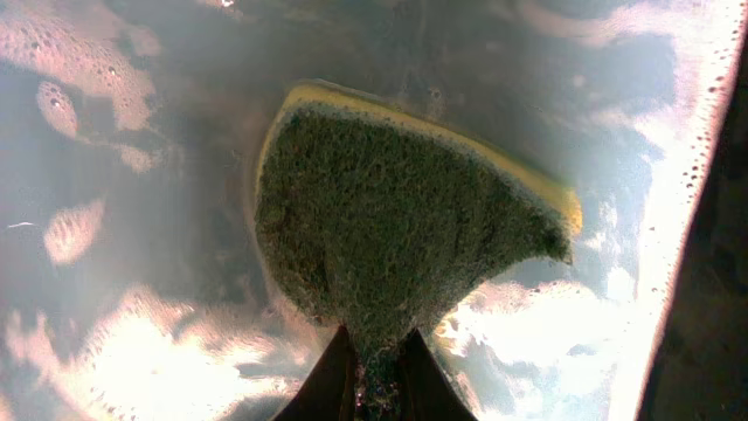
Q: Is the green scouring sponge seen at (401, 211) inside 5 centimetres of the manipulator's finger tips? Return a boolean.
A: True
